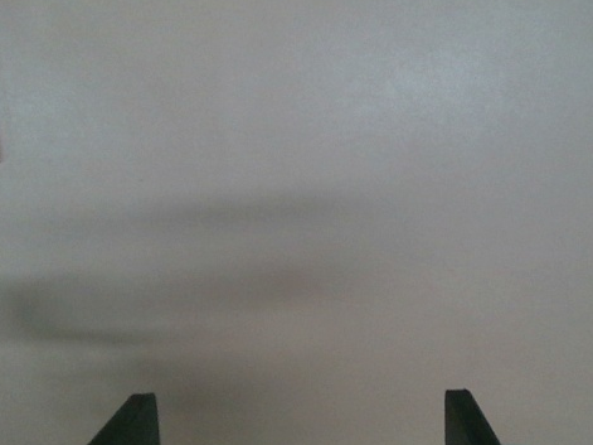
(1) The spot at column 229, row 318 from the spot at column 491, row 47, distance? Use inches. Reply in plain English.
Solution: The 3D distance between the spot at column 229, row 318 and the spot at column 491, row 47 comes to 18.2in.
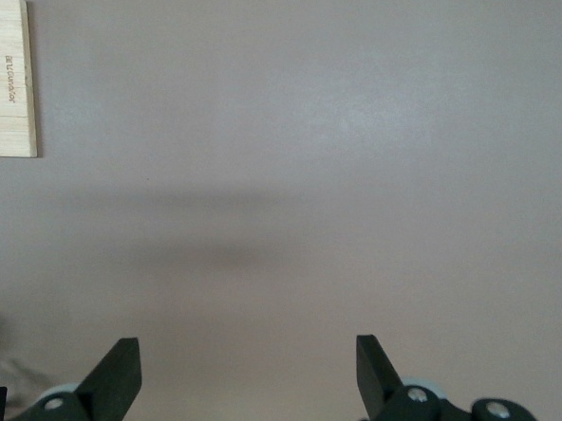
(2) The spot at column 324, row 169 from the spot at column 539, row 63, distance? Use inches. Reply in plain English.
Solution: The 3D distance between the spot at column 324, row 169 and the spot at column 539, row 63 comes to 13.6in.
